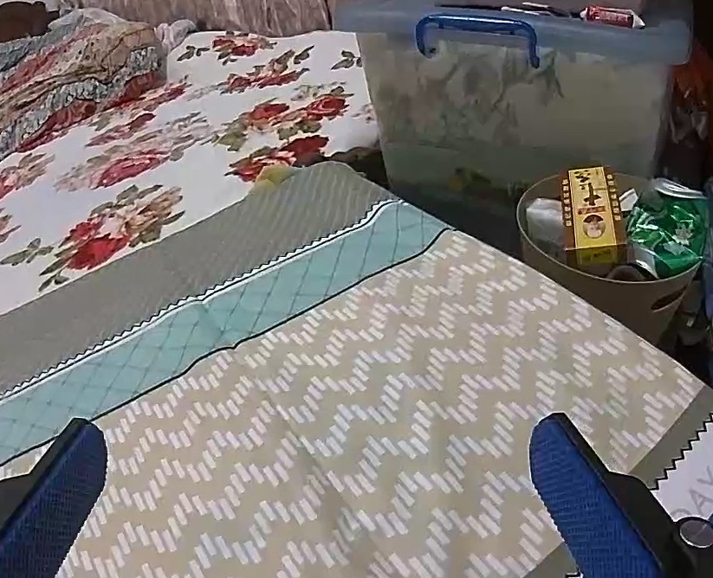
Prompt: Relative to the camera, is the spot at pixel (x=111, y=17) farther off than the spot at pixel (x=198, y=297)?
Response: Yes.

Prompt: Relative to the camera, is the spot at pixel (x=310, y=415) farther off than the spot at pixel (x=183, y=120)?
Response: No.

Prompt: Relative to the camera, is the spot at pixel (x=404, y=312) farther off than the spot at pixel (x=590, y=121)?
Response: No.

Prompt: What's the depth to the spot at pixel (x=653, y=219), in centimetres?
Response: 48.0

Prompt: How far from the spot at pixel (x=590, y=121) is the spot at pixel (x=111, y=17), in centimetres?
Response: 192.2

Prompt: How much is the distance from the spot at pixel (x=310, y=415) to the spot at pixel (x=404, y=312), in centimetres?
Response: 12.2

